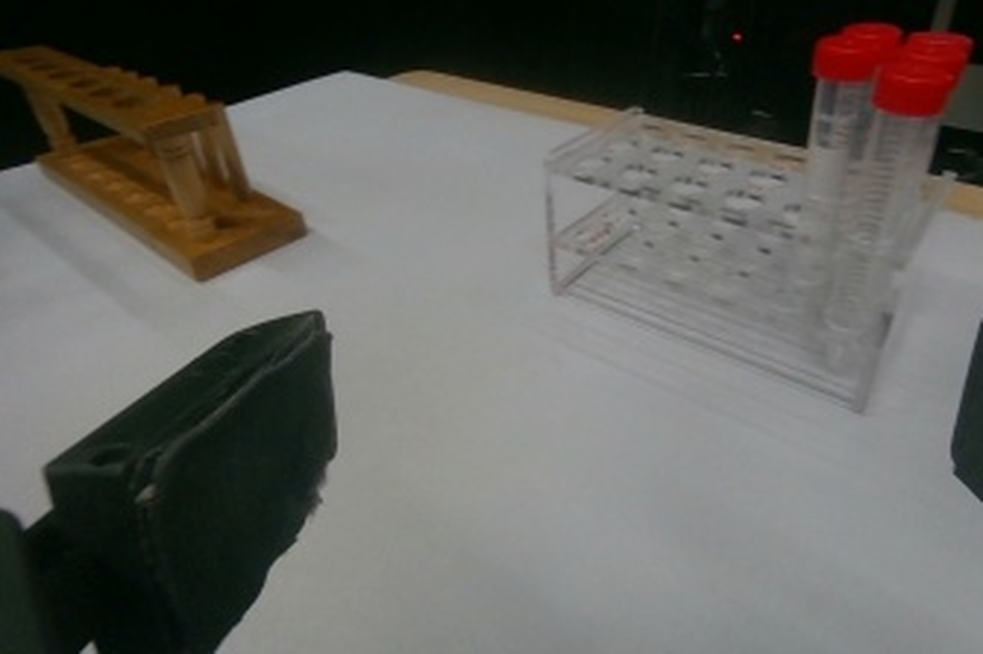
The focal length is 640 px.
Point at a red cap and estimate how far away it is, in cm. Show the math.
Pixel: (914, 83)
Opposite edges: (877, 80), (945, 97)
Apparent size = sqrt((945 - 877)^2 + (97 - 80)^2) = 70 px
Real size: about 2.2 cm
Distance = focal length * real size / apparent size = 640 * 2.2 / 70 = 20.1 cm
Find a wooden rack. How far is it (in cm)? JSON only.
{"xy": [183, 177], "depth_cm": 32.6}
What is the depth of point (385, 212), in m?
0.40
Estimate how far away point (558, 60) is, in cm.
160.4
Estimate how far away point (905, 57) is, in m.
0.21
